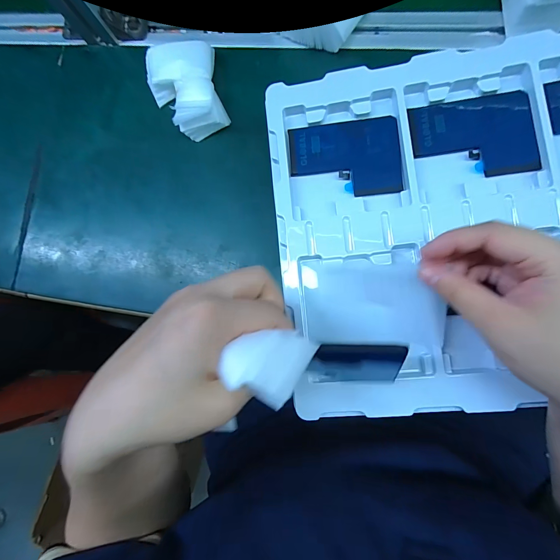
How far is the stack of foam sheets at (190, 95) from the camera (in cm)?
32.8
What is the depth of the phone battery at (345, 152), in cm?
26.5
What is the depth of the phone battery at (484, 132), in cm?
25.1
